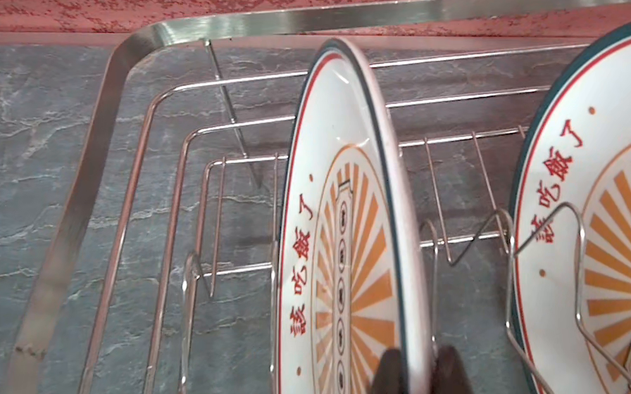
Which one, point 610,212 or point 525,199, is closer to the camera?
point 610,212

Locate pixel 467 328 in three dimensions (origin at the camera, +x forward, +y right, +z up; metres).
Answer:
(0.256, 0.082, -0.064)

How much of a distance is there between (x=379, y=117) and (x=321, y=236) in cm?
8.3

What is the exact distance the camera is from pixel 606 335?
0.624ft

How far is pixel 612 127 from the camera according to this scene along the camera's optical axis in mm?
172

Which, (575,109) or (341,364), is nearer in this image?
(341,364)

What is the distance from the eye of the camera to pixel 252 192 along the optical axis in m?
0.315

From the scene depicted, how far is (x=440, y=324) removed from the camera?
0.259 m

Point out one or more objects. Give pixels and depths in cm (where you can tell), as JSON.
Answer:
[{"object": "wire prong", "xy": [579, 269]}, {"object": "dish rack", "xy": [403, 9]}, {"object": "upright sunburst plate", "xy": [329, 225], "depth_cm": 17.1}]

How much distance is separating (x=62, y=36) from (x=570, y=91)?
1.246 feet

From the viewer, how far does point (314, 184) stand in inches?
7.23

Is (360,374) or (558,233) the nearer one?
(360,374)

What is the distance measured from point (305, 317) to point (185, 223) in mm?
148

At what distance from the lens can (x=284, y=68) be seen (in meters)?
0.358

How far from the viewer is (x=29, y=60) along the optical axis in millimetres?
395

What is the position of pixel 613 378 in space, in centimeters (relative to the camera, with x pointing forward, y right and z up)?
(18.8, 12.3, -7.0)

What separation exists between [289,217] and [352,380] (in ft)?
0.232

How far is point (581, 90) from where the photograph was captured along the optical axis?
0.182 meters
